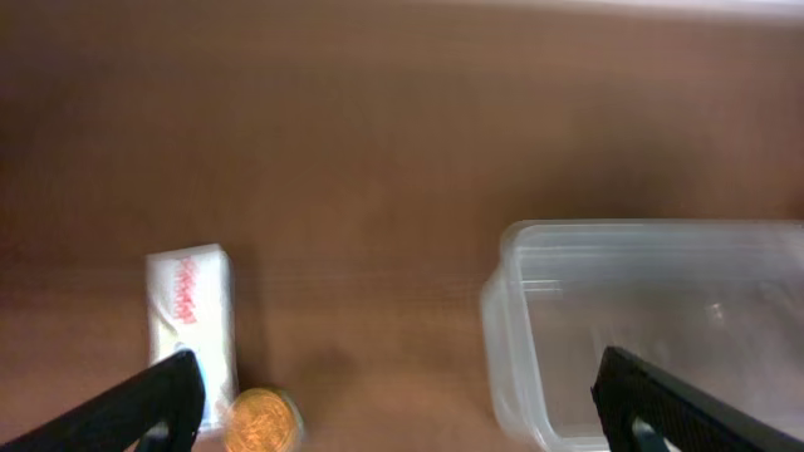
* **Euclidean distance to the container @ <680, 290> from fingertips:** 36.5 cm
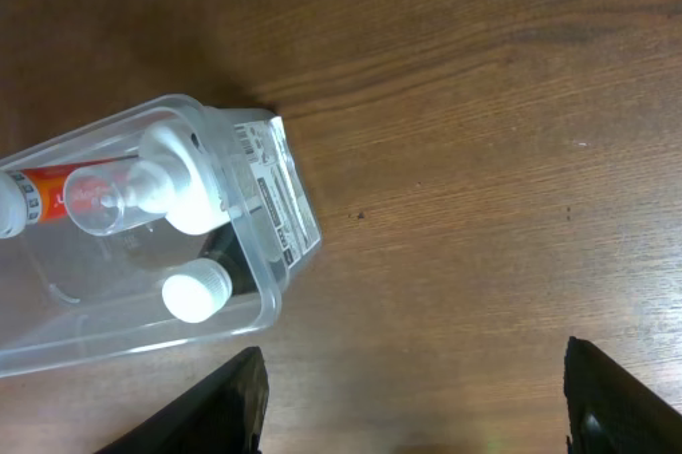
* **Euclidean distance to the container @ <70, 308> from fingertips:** 44.9 cm
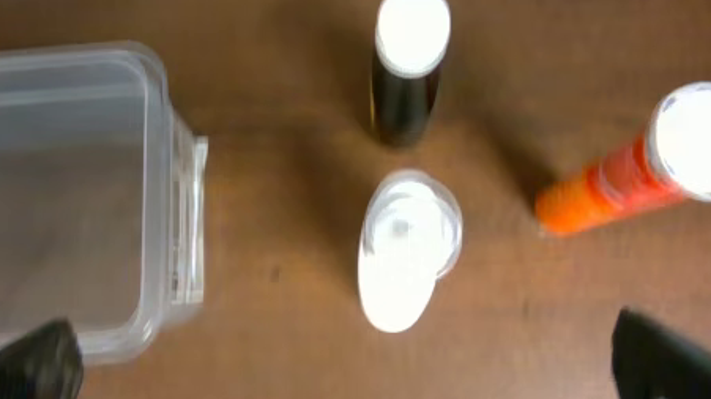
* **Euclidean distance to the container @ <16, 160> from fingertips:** 30.4 cm
